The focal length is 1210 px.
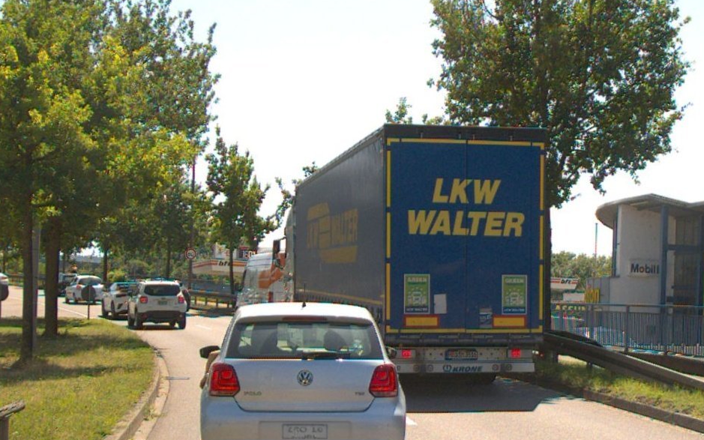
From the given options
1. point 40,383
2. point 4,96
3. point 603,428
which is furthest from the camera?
point 4,96

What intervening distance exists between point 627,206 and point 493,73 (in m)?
27.2

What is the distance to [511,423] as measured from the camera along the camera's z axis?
14.8 meters

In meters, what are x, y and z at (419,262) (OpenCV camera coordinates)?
(1.03, 0.62, 18.44)

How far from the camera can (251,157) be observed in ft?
200

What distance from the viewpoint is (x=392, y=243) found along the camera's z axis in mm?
18400

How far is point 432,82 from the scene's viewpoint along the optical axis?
26.2 meters

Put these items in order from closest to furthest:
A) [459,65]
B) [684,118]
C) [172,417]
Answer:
1. [172,417]
2. [684,118]
3. [459,65]

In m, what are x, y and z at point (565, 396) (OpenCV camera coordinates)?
(3.29, 2.59, 18.43)

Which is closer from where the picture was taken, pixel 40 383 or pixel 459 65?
pixel 40 383

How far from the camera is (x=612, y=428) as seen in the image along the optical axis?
14225 millimetres

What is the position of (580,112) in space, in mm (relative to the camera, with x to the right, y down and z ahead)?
(4430, -1989, 23476)

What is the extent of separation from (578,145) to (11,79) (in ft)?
35.2

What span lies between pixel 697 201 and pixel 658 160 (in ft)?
80.2

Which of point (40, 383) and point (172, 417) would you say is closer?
point (172, 417)

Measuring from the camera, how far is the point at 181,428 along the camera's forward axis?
14.0 meters

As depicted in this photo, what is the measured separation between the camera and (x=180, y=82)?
3217cm

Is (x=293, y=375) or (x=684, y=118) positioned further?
(x=684, y=118)

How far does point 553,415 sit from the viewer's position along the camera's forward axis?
15.5 metres

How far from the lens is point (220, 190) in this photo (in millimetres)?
59429

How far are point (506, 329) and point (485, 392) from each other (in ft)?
3.90

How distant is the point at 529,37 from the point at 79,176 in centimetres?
951

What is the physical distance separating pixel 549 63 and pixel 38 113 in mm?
9116
